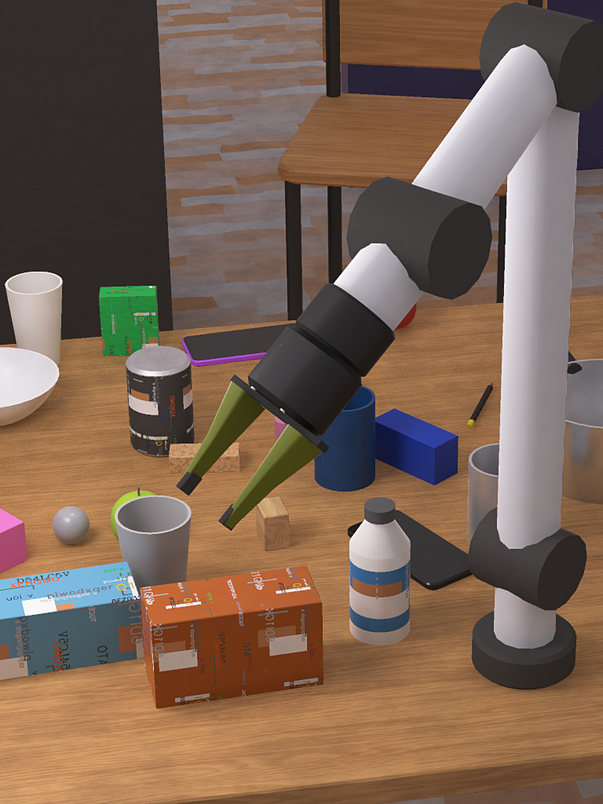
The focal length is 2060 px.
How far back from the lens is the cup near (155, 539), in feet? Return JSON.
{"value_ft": 6.6}
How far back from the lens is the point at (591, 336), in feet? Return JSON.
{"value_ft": 8.6}
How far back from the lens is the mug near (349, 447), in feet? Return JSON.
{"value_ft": 7.4}
